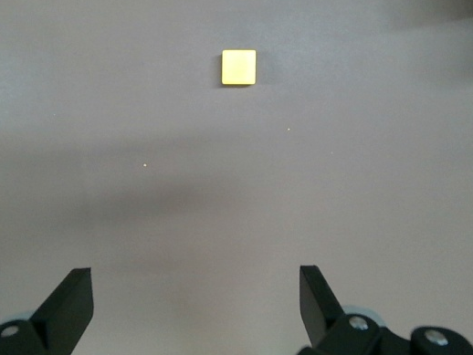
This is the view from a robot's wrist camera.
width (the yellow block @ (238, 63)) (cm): 5.0
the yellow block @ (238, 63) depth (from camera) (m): 0.522
